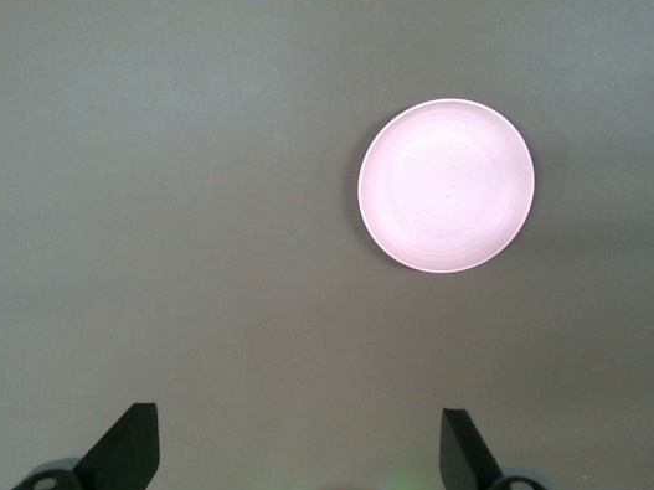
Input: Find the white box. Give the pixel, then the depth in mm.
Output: Not found.
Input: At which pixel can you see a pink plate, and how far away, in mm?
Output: (447,186), 566 millimetres
